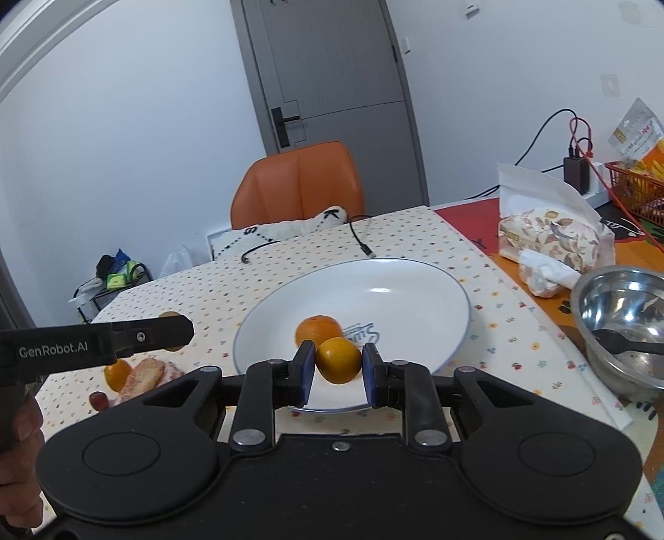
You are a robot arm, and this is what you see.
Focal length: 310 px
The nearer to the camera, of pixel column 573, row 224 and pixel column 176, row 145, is pixel column 573, row 224.
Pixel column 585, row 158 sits 40.1 cm from the camera.
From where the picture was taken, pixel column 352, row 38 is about 140.3 cm away.
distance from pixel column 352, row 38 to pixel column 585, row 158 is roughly 157.0 cm
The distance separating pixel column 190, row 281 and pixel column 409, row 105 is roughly 162.0 cm.
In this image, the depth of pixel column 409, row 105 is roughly 161.0 cm.
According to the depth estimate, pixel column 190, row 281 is 54.4 cm from the camera.
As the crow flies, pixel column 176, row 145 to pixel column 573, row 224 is 190.0 cm.
